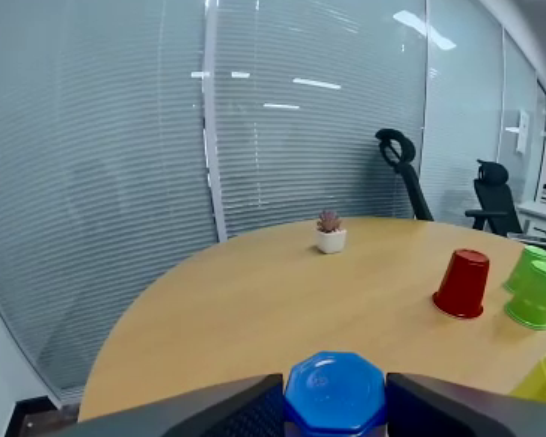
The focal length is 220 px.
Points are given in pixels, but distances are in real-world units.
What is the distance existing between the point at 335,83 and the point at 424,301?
0.983 metres

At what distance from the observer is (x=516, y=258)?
340 mm

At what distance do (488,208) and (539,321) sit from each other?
1.284m

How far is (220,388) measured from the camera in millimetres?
71

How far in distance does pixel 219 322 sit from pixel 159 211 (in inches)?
27.05

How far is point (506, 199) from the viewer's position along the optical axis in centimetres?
105.8

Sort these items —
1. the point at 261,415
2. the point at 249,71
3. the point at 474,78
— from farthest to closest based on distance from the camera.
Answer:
the point at 474,78
the point at 249,71
the point at 261,415

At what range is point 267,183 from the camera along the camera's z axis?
3.105 feet

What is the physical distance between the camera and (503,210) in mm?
1009

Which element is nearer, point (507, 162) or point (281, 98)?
point (281, 98)

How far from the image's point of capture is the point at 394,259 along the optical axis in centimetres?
39.9

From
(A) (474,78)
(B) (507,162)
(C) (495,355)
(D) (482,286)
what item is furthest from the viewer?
(B) (507,162)

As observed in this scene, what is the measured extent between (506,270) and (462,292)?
253 millimetres

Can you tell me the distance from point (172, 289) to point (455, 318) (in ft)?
1.423

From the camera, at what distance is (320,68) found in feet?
2.925

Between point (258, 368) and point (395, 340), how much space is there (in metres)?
0.149

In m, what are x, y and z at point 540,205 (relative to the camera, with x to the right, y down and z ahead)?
(2.331, -0.281, 1.163)

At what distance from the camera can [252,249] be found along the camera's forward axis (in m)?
0.523

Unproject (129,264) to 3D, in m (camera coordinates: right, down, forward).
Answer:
(-0.560, 0.151, 0.835)

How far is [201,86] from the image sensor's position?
79.6 cm

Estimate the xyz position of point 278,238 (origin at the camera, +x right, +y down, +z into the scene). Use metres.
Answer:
(0.014, 0.051, 0.586)

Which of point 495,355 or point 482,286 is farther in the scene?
point 482,286

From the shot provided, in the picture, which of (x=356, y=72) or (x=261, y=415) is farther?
(x=356, y=72)
